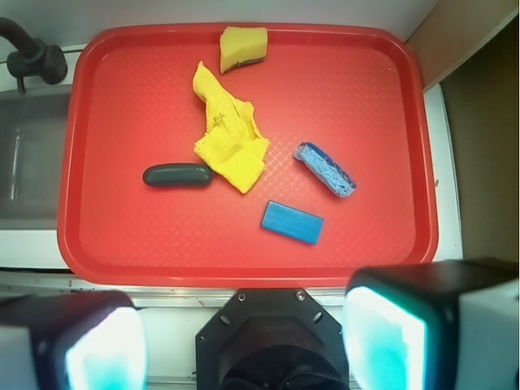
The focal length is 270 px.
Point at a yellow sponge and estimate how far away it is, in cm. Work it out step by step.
Pixel: (242, 47)
Edge pixels: (220, 49), (266, 49)
Size in pixels = 266 - 220 = 46 px
Actual size: about 5.3 cm
Depth = focal length * actual size / size in pixels = 270 * 5.3 / 46 = 31.1 cm
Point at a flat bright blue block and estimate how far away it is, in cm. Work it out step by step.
Pixel: (292, 222)
Edge pixels: (264, 213), (321, 233)
Size in pixels = sqrt((321 - 264)^2 + (233 - 213)^2) = 60 px
Actual size: about 6.3 cm
Depth = focal length * actual size / size in pixels = 270 * 6.3 / 60 = 28.4 cm
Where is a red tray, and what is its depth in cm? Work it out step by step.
Pixel: (145, 244)
Edge pixels: (64, 156), (430, 156)
Size in pixels = 430 - 64 = 366 px
Actual size: about 40.5 cm
Depth = focal length * actual size / size in pixels = 270 * 40.5 / 366 = 29.9 cm
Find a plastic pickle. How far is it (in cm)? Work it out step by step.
Pixel: (179, 175)
Edge pixels: (143, 175), (213, 175)
Size in pixels = 213 - 143 = 70 px
Actual size: about 7.3 cm
Depth = focal length * actual size / size in pixels = 270 * 7.3 / 70 = 28.2 cm
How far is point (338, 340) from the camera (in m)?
0.27
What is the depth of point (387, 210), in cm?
29.8
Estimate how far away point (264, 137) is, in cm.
27.3
